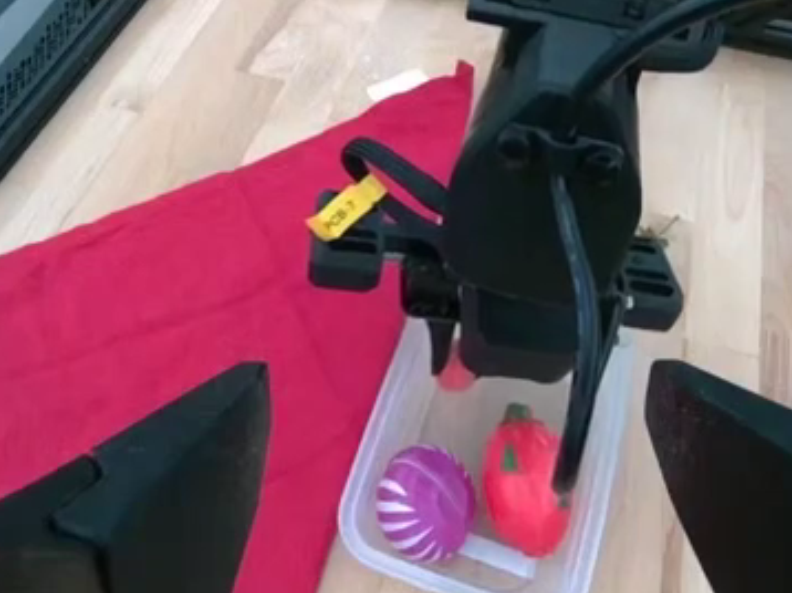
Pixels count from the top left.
The Euclidean distance from the gripper fingertips to the purple-and-white striped ball at (425, 501) is 10 inches.
From the end effector fingertips to the large red fruit at (529, 512) it is 10 inches.
